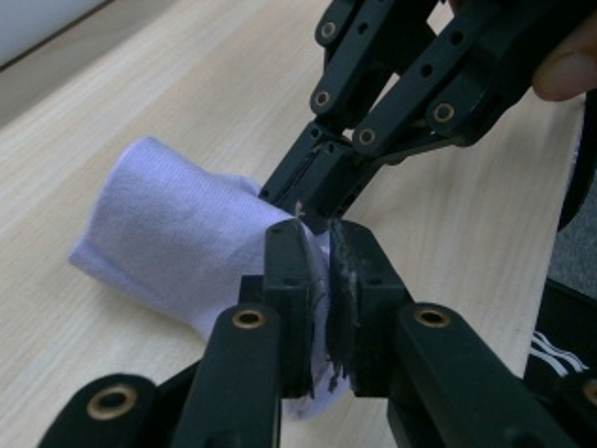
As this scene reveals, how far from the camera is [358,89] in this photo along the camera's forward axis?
5.17 inches

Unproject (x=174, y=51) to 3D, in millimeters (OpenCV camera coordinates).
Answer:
(-69, -96, 222)

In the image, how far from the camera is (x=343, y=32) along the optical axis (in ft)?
0.43

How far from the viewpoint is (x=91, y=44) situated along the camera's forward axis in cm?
21.7

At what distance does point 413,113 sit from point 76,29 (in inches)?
8.11

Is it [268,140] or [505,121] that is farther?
[505,121]

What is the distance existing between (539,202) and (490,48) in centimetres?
12.1

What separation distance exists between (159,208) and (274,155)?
10.0 centimetres

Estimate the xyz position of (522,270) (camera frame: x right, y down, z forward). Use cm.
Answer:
(9.3, 1.9, 17.4)

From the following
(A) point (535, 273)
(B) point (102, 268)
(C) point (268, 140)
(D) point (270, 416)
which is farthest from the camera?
(C) point (268, 140)

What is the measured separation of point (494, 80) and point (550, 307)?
12.80 inches

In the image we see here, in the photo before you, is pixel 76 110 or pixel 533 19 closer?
pixel 533 19

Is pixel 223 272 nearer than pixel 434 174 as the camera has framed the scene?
Yes

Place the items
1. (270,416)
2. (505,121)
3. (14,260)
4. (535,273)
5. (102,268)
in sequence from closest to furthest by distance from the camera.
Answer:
(270,416)
(102,268)
(14,260)
(535,273)
(505,121)

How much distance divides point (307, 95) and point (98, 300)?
14.3 centimetres

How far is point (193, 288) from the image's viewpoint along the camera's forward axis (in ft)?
0.37

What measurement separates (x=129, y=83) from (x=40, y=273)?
0.11m

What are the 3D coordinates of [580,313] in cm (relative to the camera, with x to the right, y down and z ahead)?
(24.4, 7.8, 36.2)

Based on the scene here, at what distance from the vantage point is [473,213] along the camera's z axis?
187mm

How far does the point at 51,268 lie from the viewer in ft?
0.48

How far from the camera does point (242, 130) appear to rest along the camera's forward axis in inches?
7.77

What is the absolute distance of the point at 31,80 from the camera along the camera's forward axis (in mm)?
197

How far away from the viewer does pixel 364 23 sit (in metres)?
0.12
